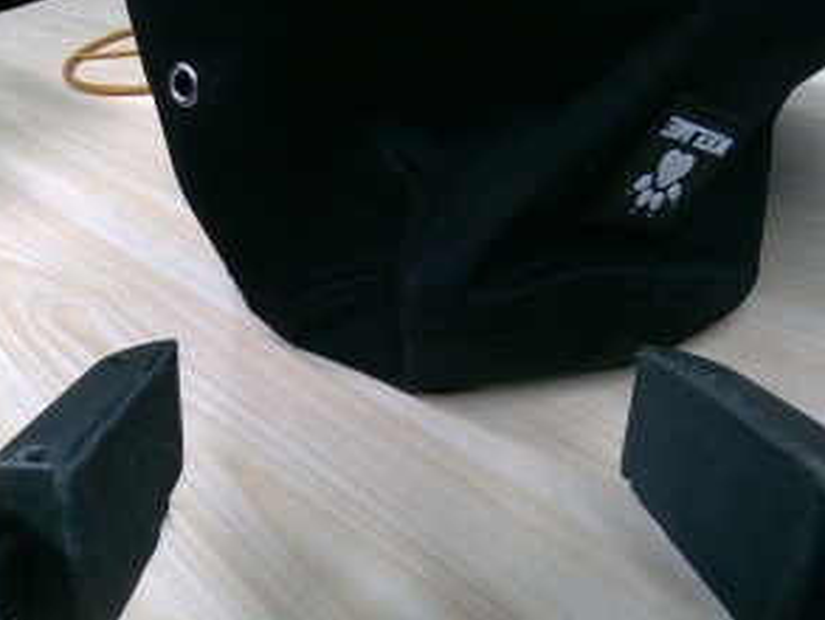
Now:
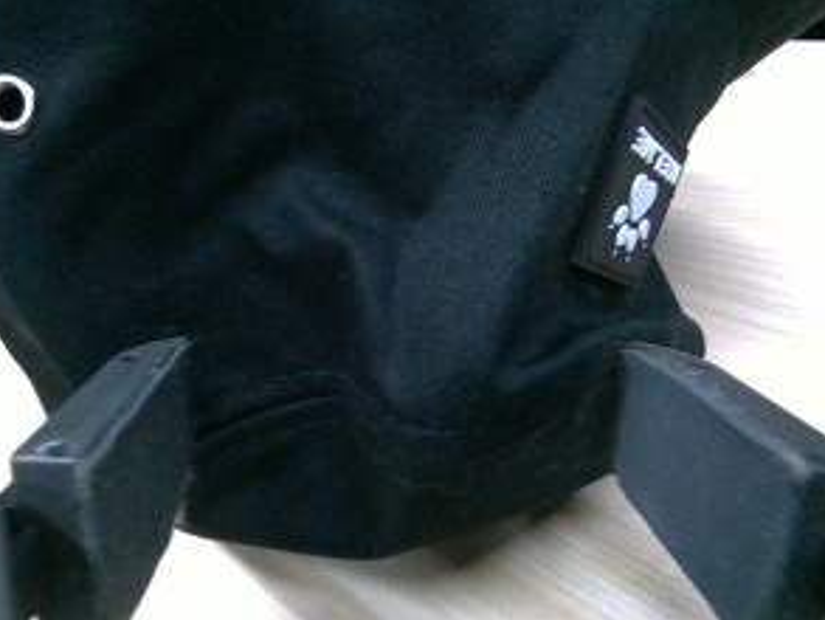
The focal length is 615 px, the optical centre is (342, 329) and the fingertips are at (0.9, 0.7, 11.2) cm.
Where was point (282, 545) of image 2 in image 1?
[347, 363]
